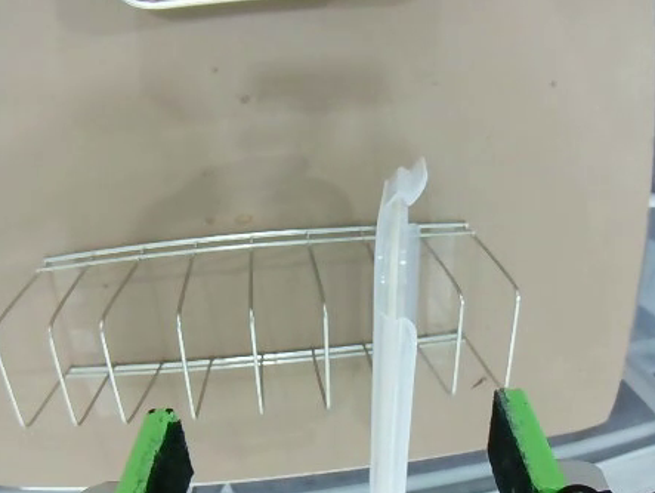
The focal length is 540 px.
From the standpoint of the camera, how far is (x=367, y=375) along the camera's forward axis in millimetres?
400

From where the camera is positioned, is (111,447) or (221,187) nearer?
(221,187)

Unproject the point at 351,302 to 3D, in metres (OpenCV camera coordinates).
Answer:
(0.017, 0.040, 0.381)

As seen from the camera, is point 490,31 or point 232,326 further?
point 232,326

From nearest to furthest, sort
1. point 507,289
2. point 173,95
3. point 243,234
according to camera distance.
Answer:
point 173,95 < point 243,234 < point 507,289

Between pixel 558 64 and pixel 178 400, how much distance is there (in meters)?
0.372

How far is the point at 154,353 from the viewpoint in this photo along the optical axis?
37.8 centimetres

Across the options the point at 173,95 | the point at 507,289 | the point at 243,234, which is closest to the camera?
the point at 173,95

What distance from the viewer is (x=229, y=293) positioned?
369mm

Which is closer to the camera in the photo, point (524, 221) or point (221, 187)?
point (221, 187)

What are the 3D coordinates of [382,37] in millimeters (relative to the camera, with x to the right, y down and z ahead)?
(34, -133, 326)

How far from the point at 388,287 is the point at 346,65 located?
176 mm

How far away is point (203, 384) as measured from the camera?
1.276 feet

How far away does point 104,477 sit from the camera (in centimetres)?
41.0

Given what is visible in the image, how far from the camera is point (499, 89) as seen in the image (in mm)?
343

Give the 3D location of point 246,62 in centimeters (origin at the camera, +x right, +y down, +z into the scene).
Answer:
(-5.1, -11.5, 32.4)

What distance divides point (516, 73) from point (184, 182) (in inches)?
9.20

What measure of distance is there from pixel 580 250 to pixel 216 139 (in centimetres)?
27.9

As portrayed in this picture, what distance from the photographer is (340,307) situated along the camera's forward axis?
0.381 metres

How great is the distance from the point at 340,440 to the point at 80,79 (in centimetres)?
33.2

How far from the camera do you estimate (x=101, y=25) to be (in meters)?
0.305

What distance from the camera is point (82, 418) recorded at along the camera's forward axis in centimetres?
38.9

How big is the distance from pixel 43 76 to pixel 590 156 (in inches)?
15.17
